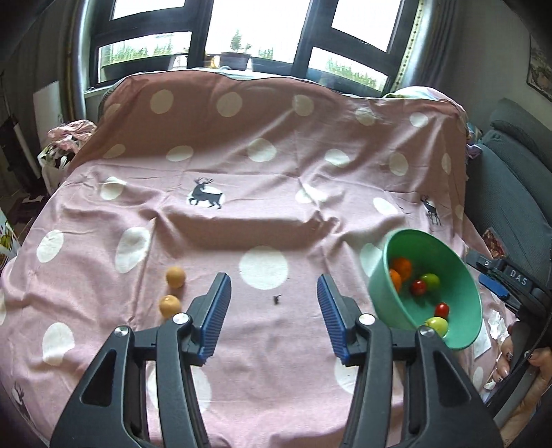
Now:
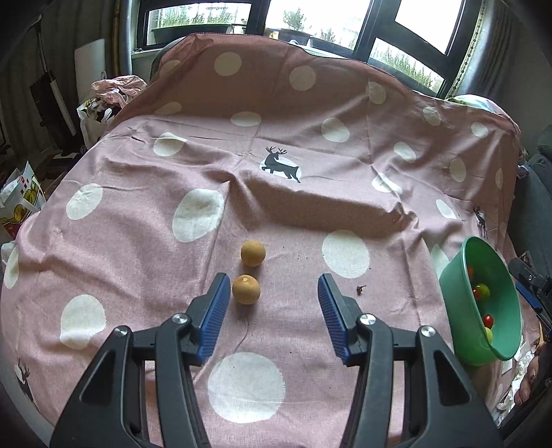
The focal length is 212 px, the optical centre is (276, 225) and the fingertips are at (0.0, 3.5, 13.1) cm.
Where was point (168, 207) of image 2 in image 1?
[112, 245]
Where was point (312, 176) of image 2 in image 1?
[234, 200]
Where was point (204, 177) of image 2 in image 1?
[138, 216]
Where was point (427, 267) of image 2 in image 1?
[350, 269]
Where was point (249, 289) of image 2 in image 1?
[169, 306]
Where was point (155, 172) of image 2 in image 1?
[101, 216]
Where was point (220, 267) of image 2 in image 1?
[151, 290]
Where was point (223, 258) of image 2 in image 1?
[153, 283]
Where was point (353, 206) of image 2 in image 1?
[267, 223]
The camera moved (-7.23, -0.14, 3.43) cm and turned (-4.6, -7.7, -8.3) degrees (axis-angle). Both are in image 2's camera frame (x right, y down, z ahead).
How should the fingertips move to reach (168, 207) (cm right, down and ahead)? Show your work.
Same point in image 1: (112, 245)
Lens distortion: too large to triangulate
Depth by eye ≈ 23.1 cm
Right of the camera ≈ -13.1 cm
Down from the camera ≈ -2.2 cm
From the fingertips = (right, down, depth) - fingertips = (-13.1, -2.2, 23.1) - (0.0, 3.5, 13.1) = (-13.1, -5.7, 10.0) cm
Would the fingertips close on that exact spot? no
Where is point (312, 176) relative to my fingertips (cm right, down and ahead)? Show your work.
Same point in image 1: (234, 200)
Lens distortion: small
Corrected for the turn = (234, 200) rotated by (4.6, 7.7, 8.3) degrees = (268, 179)
Parallax in x = 268 - 312 = -44 px
Pixels from centre = 268 - 276 = -8 px
Depth = (focal length × move right - pixels from centre × move ahead) / parallax = (212 × (-7.23) - (-8) × 3.43) / (-44) = (-1532.76 - (-27.44)) / (-44) = -1505.32 / (-44) = 34.2 cm
Right of the camera ≈ 5.9 cm
Down from the camera ≈ -8.1 cm
From the fingertips = (right, down, depth) - fingertips = (5.9, -8.1, 34.2) - (0.0, 3.5, 13.1) = (5.9, -11.6, 21.1) cm
Would the fingertips close on that exact spot? no
